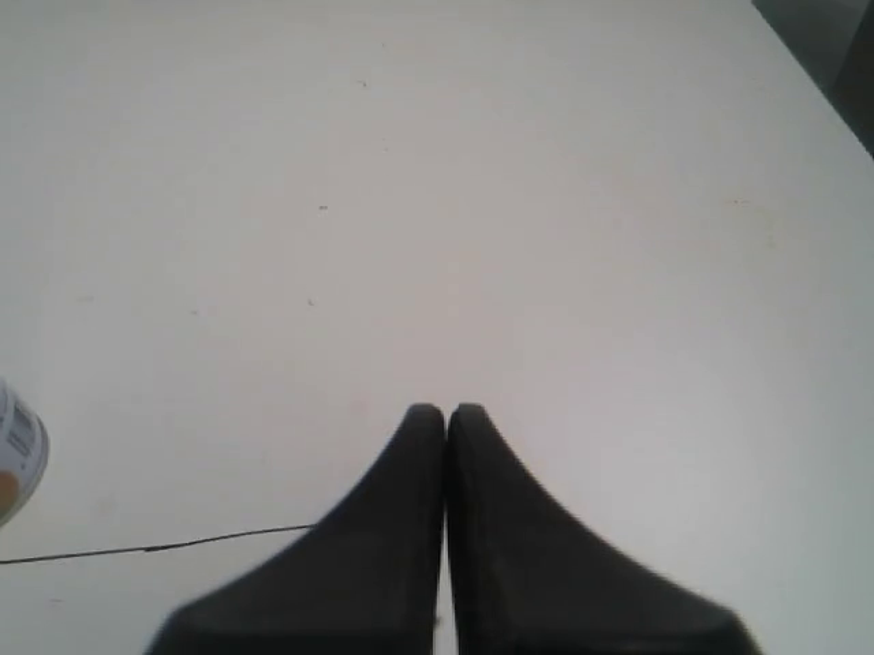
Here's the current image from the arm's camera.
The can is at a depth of 9 inches.
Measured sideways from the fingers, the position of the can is 6 inches left.
